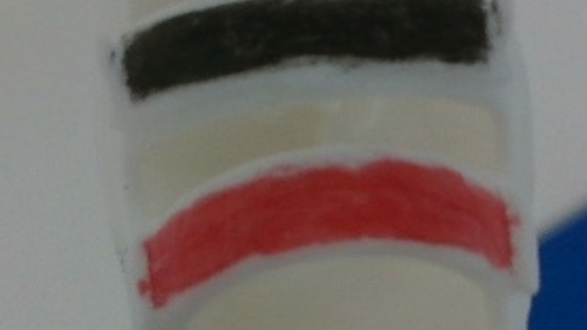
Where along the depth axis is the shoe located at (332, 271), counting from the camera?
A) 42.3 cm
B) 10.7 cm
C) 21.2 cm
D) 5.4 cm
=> B
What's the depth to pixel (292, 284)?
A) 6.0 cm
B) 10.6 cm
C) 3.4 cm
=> B
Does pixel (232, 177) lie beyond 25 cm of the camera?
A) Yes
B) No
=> B
